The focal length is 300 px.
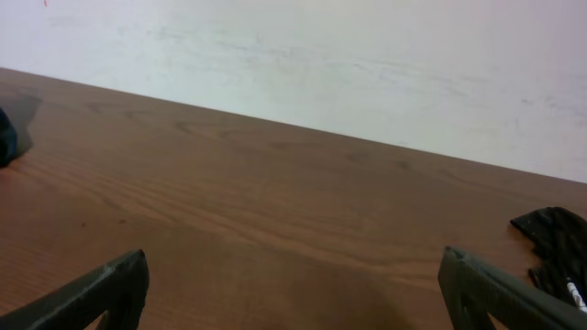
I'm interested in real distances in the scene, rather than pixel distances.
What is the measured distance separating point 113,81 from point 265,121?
0.37 metres

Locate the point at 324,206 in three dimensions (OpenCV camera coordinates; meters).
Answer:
(0.045, 0.058, 0.404)

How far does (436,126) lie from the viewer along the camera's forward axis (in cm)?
56.4

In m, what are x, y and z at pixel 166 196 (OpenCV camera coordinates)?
(-0.160, 0.042, 0.382)

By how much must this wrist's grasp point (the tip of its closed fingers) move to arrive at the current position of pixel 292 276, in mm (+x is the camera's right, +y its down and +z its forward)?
(2, 79, 205)

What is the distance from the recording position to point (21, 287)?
255 mm

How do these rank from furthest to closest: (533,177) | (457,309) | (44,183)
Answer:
(533,177), (44,183), (457,309)

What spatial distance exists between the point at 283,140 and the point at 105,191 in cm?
29.9

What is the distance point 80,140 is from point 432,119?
2.012 feet

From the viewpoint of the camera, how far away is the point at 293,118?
0.62 m

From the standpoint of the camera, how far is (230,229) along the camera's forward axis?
0.35m

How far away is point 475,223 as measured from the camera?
1.349ft

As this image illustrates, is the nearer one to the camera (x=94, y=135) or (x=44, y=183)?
(x=44, y=183)

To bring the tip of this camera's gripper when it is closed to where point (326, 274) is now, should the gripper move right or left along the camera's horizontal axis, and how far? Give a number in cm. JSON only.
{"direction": "right", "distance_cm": 3.8}

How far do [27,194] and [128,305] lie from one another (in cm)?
38.1

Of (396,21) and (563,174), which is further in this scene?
(563,174)

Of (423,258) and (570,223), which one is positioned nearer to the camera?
(423,258)

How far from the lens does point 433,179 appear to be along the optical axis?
0.50 m

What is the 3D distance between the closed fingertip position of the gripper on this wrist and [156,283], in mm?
231

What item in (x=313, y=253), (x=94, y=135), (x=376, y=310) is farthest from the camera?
(x=94, y=135)

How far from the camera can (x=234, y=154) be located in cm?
49.5

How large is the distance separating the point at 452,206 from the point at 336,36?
1.126ft

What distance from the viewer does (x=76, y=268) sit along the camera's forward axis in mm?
277

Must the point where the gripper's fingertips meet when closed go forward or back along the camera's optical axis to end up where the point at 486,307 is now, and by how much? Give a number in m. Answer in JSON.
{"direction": "back", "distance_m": 0.021}

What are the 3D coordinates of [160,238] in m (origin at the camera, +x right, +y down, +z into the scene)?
(-0.141, 0.082, 0.322)

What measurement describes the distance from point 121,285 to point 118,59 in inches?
27.62

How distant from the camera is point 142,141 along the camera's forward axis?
495 millimetres
